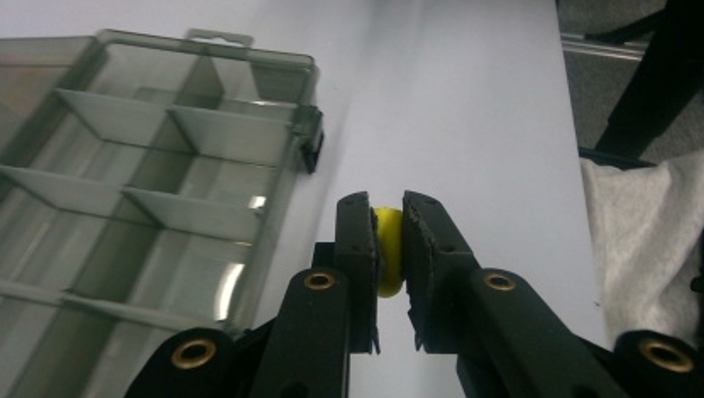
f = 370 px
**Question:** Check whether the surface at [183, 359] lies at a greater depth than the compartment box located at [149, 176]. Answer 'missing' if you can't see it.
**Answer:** No

